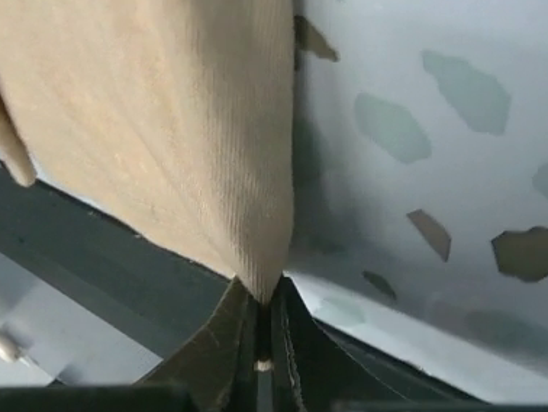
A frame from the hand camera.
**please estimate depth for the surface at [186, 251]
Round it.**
Approx. 17 cm.

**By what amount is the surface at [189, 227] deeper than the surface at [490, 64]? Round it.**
Approx. 8 cm.

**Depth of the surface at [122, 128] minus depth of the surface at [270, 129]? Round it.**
Approx. 4 cm.

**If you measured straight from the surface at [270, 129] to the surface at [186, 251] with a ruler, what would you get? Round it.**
Approx. 8 cm.

